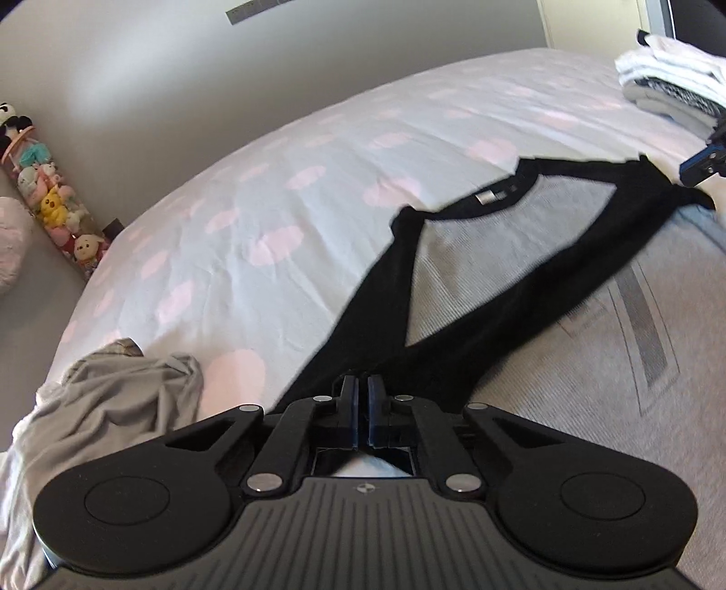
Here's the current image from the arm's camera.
[request] What's the depth to the spot at pixel (x=259, y=414)? Roughly is fine.
[reply] ~0.09 metres
[request] How far into the scene is the spot at pixel (x=257, y=127), counting from the camera? Roughly is fine.
[reply] ~1.51 metres
[request] Is the spot at pixel (x=122, y=60) more distant from the camera than 2 metres?
[reply] nope
[request] depth of the spot at pixel (x=122, y=161) relative to the spot at pixel (x=274, y=175), how much more
Roughly is fine.
[reply] ~0.79 metres
[request] camera to the spot at pixel (x=198, y=243) distance pls
Roughly is fine.
[reply] ~0.48 metres
[request] What's the as-the-crow-flies distance from the spot at pixel (x=259, y=414) to the spot at pixel (x=122, y=60)? Roughly is fine.
[reply] ~1.95 metres
[request] How far into the scene is the spot at pixel (x=368, y=221), counting from the camera? Roughly is fine.
[reply] ~0.35 metres
